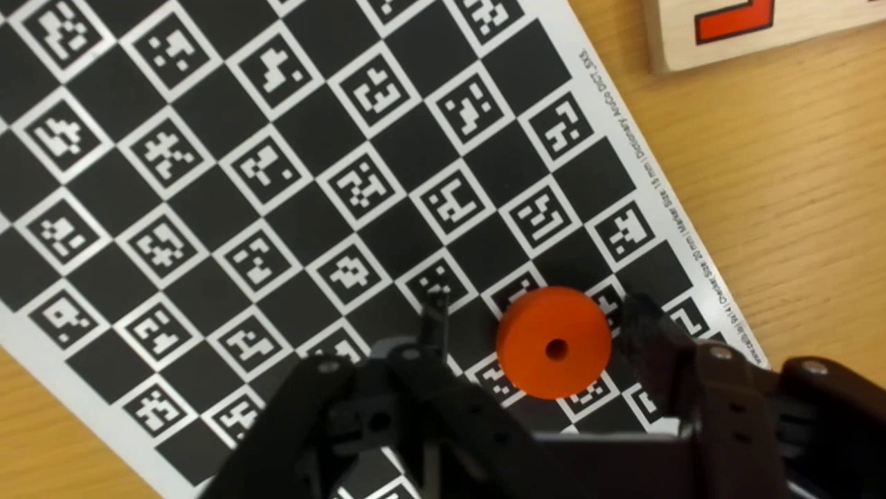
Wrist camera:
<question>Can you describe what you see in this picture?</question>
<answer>My dark gripper is around an orange-red round piece with a hole in it, above a black-and-white marker board on a wooden surface, with part of a pale wooden piece at the top right.</answer>
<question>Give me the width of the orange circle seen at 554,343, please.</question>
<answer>3.6 cm</answer>
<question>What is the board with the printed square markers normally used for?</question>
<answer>Calibrating cameras</answer>
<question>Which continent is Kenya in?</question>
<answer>Kenya is in Africa.</answer>
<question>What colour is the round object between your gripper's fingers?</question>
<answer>Orange-red</answer>
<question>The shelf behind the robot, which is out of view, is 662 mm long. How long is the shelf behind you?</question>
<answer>The shelf behind me is 662 mm long.</answer>
